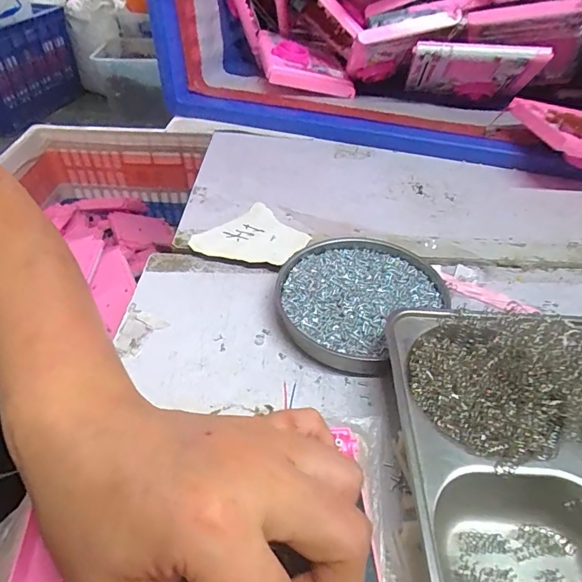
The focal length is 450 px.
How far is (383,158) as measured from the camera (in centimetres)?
56.9

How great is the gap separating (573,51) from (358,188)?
35.8 centimetres

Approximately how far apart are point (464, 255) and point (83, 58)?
2.465 metres

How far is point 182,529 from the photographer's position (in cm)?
14.0

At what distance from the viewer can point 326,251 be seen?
41.0 centimetres

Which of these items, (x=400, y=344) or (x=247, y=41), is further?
(x=247, y=41)

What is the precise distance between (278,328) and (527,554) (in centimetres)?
21.3

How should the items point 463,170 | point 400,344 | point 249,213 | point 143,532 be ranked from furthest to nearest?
point 463,170 → point 249,213 → point 400,344 → point 143,532

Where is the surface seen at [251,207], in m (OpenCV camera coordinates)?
(-0.042, -0.088, 0.478)

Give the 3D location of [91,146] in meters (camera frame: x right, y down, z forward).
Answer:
(-0.535, -0.389, 1.204)

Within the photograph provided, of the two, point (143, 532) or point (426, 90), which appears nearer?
point (143, 532)

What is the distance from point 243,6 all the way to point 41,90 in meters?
2.021

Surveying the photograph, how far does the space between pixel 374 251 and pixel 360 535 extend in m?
0.287

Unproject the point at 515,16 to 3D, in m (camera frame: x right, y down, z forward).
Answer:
(0.272, -0.332, 0.543)

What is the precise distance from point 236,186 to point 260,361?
0.797ft

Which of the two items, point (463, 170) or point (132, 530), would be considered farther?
point (463, 170)

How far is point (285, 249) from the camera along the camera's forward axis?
0.424 m

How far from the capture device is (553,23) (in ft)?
1.821

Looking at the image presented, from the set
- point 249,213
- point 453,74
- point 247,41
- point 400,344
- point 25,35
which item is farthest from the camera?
point 25,35

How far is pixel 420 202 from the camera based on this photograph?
49.7 centimetres

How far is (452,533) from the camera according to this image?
0.797 feet

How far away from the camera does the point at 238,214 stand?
18.64 inches

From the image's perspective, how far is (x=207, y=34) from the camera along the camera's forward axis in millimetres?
667
